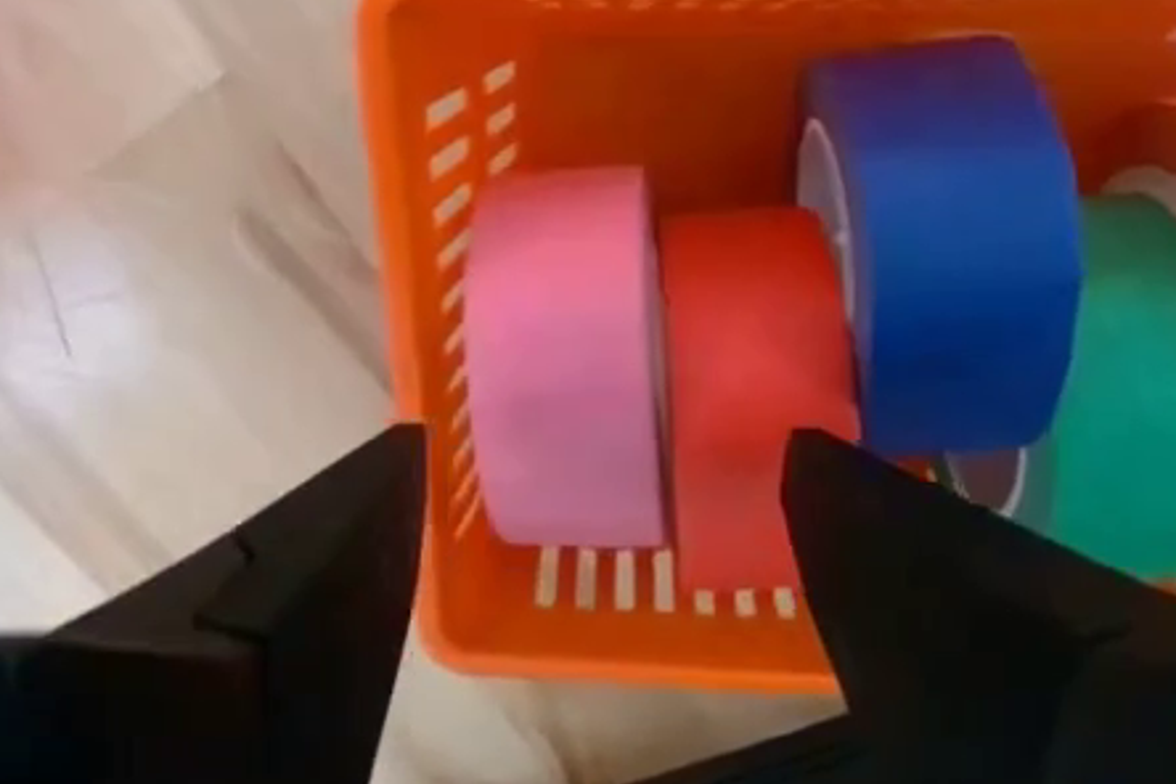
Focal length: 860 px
In a swap of the pink roll seen at x=557, y=350 and the blue roll seen at x=941, y=231, is the blue roll seen at x=941, y=231's trip across the image toward the right or left? left
With the camera looking straight north, which compass direction, west or east, leads from the red roll seen at x=748, y=388 toward the pink roll seen at x=557, y=350? west
If the camera pans steadily, which direction, right or left, keeps the green roll seen at x=1161, y=388 in view the longest? right
Someone told to hand over the right one of the green roll seen at x=1161, y=388 and the blue roll seen at x=941, y=231, as seen in this photo, gives the green roll seen at x=1161, y=388. Was that wrong? no
